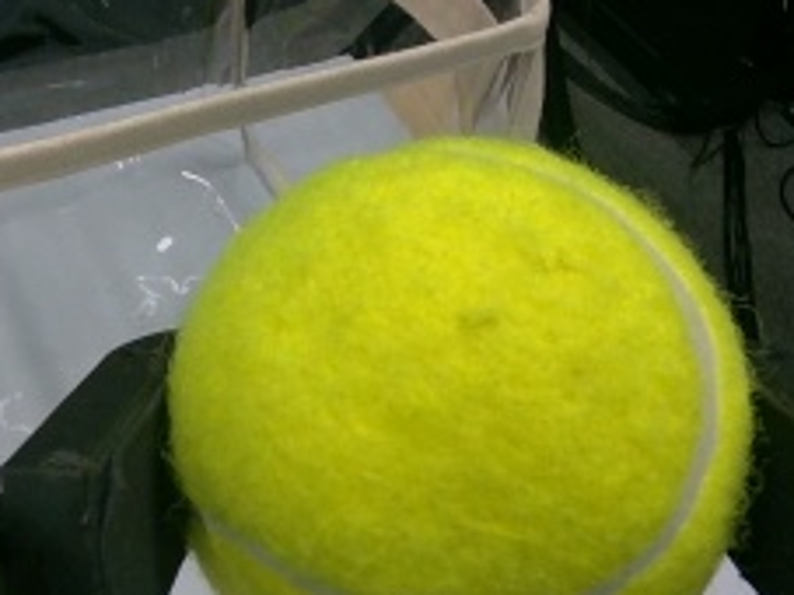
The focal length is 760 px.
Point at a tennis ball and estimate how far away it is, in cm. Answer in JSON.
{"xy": [459, 400], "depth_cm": 6.9}
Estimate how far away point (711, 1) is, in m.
1.416
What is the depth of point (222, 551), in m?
0.077
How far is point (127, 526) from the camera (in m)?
0.072
